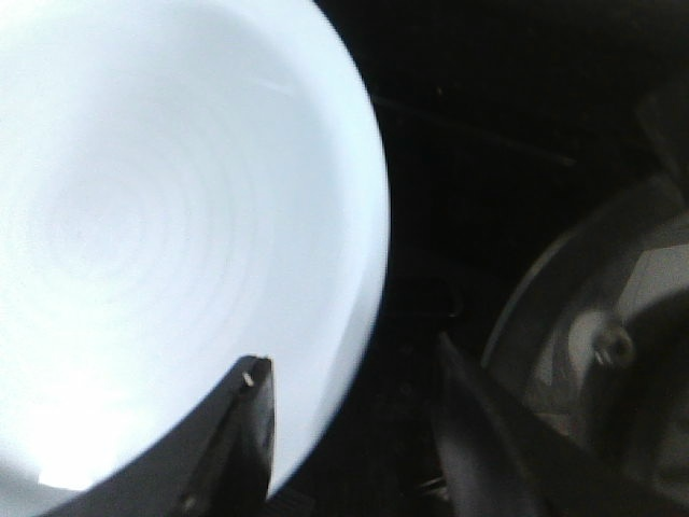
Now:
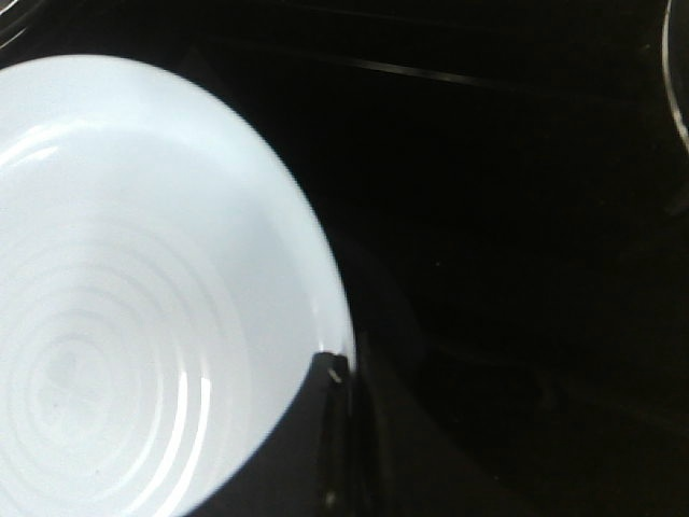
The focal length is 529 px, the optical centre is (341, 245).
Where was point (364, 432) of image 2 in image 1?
on the gripper
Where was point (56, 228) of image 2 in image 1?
out of view
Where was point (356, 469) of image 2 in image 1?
on the gripper
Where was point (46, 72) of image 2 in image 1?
out of view
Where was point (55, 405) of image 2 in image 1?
out of view
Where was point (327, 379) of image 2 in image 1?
on the gripper
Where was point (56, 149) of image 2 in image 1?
out of view
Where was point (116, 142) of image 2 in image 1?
out of view
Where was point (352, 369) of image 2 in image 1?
on the gripper
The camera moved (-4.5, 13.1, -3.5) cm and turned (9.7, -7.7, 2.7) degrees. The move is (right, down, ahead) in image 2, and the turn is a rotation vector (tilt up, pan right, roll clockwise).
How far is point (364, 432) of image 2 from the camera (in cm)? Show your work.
Match in image 1: it moves with the camera, so can't triangulate
Estimated depth ≈ 9.3 cm
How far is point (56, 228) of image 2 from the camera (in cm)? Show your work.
Match in image 1: out of view, so can't triangulate
Estimated depth ≈ 14.3 cm
